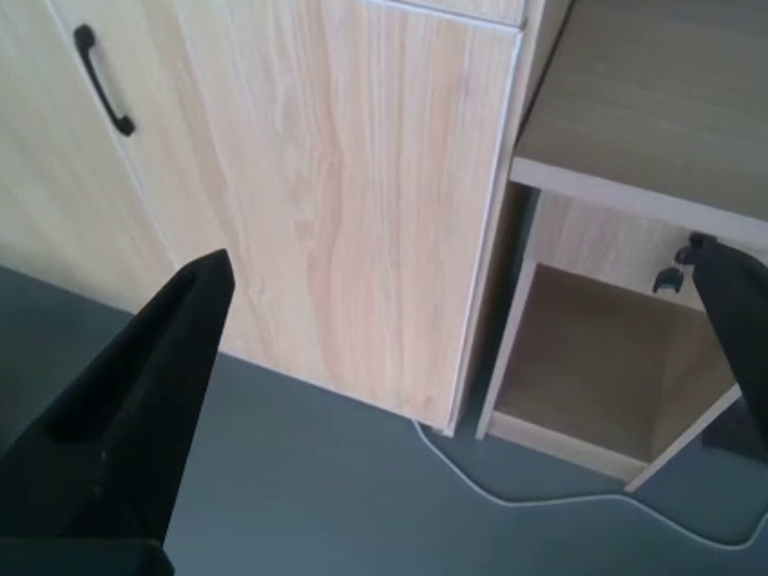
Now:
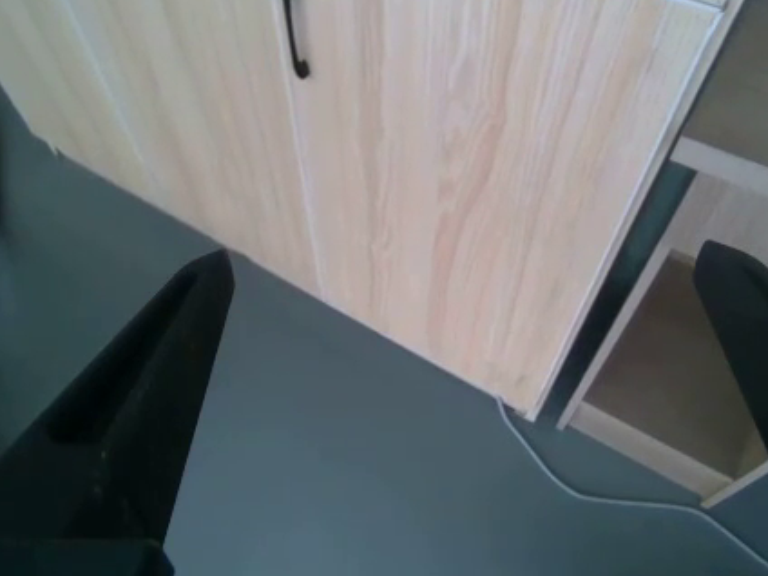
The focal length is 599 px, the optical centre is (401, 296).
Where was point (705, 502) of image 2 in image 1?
[628, 486]
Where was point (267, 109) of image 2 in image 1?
[103, 168]
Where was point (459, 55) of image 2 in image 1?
[278, 97]
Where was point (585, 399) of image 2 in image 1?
[496, 409]
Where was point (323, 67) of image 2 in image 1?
[146, 122]
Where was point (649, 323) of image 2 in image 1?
[550, 319]
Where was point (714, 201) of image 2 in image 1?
[563, 216]
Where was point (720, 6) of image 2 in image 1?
[518, 26]
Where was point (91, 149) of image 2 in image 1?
out of view
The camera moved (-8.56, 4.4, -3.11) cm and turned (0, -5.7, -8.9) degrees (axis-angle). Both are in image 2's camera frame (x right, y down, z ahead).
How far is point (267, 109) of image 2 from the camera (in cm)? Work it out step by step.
Same point in image 1: (103, 168)
Lens distortion: small
Without the rotation = (103, 168) rotated by (0, 5.7, 8.9) degrees = (196, 135)
Parallax in x = 196 - 267 = -71 px
Pixels from centre = 196 - 401 = -205 px
Depth = (focal length * move right - pixels from centre * move ahead) / parallax = (599 * (-8.56) - (-205) * (-3.11)) / (-71) = (-5127.44 - 637.55) / (-71) = -5764.99 / (-71) = 81.2 cm
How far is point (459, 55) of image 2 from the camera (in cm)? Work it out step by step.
Same point in image 1: (278, 97)
Lens distortion: small
Without the rotation = (278, 97) rotated by (0, 5.7, 8.9) degrees = (370, 88)
Parallax in x = 370 - 459 = -89 px
Pixels from centre = 370 - 401 = -31 px
Depth = (focal length * move right - pixels from centre * move ahead) / parallax = (599 * (-8.56) - (-31) * (-3.11)) / (-89) = (-5127.44 - 96.41) / (-89) = -5223.85 / (-89) = 58.7 cm
